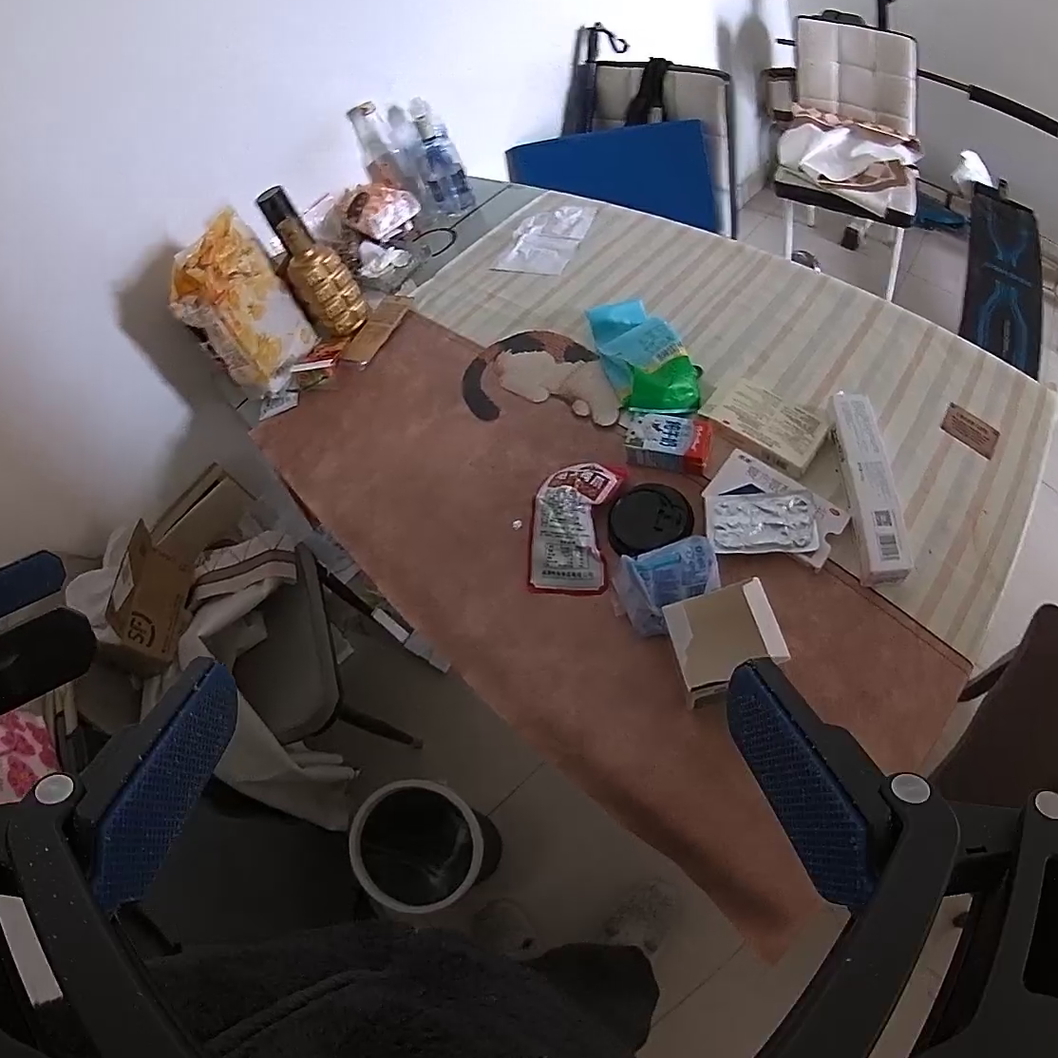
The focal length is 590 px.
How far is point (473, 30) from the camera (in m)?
0.955
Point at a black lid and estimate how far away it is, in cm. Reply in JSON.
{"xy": [652, 515], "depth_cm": 56.9}
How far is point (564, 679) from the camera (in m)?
0.521
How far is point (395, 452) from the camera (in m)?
0.744
